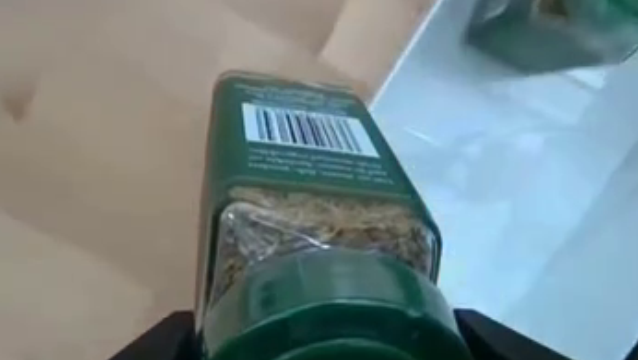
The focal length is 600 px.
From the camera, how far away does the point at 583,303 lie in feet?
0.94

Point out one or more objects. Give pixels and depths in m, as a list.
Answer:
- green-lidded spice jar (316, 255): 0.093 m

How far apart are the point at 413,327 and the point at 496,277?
24.2 centimetres

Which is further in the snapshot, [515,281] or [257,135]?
[515,281]

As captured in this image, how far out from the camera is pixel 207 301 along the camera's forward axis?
0.335ft

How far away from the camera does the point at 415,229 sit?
10.7 cm

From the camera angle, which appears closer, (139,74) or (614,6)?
(614,6)

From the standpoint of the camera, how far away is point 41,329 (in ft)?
0.99

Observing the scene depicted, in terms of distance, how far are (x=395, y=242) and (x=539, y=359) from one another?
32mm

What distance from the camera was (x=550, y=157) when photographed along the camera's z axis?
30.7 cm

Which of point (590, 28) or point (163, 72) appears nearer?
point (590, 28)

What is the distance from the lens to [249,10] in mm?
290

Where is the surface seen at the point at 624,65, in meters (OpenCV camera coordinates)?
(0.146, -0.054, 0.303)

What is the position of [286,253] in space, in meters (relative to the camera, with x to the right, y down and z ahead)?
(-0.005, 0.012, 0.099)

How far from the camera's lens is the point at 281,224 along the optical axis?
0.10m

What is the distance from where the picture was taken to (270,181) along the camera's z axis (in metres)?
0.11

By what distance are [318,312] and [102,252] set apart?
0.25 meters
